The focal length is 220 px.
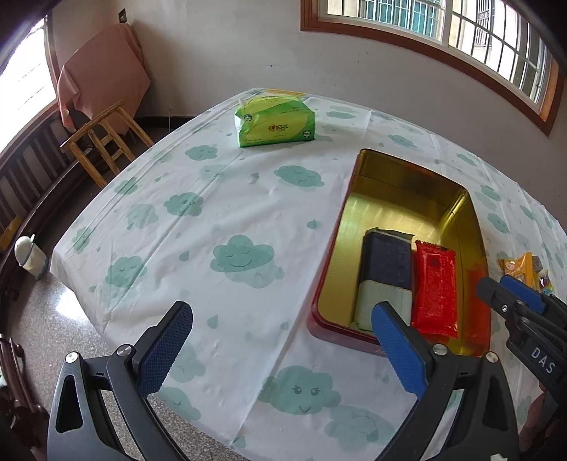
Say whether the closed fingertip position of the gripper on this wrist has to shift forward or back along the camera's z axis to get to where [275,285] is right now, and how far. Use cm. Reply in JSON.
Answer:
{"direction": "forward", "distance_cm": 7.7}

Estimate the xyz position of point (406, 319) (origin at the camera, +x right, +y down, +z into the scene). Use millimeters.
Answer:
(112, 70, 164)

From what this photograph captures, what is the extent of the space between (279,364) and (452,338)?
0.180 meters

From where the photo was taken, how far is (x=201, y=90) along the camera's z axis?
1324mm

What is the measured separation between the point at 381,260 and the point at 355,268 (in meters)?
0.029

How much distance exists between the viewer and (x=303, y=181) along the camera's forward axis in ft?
0.965

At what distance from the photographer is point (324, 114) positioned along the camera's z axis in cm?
43.6

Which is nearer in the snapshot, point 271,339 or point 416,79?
point 271,339

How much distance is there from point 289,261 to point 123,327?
0.645 feet

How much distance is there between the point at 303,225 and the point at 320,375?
6.35 inches

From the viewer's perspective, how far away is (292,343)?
0.175 metres

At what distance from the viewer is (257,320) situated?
7.39 inches

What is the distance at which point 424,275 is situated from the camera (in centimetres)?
19.2

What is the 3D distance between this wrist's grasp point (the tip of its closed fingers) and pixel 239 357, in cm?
8.5

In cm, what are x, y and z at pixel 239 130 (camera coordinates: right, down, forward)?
(-7.1, -18.2, 32.4)

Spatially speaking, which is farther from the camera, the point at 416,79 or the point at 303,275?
the point at 416,79

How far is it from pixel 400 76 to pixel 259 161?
1047 millimetres

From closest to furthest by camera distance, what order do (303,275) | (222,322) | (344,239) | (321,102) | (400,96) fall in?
(222,322) < (303,275) < (344,239) < (321,102) < (400,96)

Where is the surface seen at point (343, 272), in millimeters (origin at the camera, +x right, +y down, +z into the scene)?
(62, 31, 214)

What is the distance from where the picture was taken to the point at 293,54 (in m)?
0.905

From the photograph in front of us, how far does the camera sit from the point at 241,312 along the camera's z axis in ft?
0.630

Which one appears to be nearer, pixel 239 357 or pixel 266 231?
pixel 239 357

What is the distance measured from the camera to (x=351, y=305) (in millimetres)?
194

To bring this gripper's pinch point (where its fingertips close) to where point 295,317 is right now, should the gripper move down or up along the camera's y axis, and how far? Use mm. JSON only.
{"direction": "down", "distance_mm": 34}

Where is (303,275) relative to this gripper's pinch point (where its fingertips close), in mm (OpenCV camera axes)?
(22, -1, 83)

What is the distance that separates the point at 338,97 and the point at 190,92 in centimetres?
119.9

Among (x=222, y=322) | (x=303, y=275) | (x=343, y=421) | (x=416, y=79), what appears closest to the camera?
(x=343, y=421)
